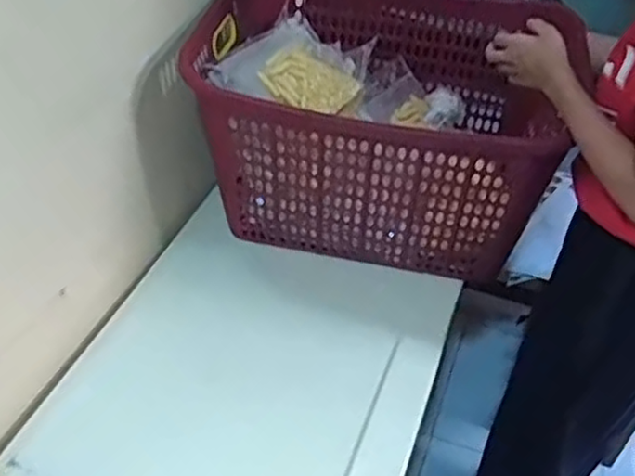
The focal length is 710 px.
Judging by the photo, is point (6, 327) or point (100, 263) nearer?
point (6, 327)

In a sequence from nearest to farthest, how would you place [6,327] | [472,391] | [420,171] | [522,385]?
[6,327]
[420,171]
[522,385]
[472,391]

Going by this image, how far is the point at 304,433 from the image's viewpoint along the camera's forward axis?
1.09 meters

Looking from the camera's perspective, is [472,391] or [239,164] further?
[472,391]

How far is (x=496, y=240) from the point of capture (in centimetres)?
106.4

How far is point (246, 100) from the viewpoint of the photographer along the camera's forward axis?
3.125 feet

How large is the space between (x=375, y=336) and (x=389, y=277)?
9.6cm

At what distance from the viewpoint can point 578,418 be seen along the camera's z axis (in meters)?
1.30

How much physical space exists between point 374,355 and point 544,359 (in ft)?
1.30

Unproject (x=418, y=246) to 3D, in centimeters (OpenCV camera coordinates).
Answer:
(15.6, 1.3, 109.1)

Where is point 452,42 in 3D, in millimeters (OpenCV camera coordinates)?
(235, -338, 1251)

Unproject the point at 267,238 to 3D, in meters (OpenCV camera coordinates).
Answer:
(-0.079, 0.001, 1.153)

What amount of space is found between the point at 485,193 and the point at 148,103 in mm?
497

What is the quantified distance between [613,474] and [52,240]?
4.464ft

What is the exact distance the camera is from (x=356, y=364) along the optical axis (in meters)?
1.12

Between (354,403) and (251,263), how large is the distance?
0.28 meters

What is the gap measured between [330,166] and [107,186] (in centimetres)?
31.9

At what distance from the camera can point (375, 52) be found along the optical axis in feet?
4.15

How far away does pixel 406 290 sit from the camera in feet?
3.69

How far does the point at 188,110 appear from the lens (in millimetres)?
1104

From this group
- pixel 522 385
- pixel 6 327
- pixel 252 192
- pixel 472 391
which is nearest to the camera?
pixel 6 327

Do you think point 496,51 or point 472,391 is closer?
point 496,51

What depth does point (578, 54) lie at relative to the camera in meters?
1.09
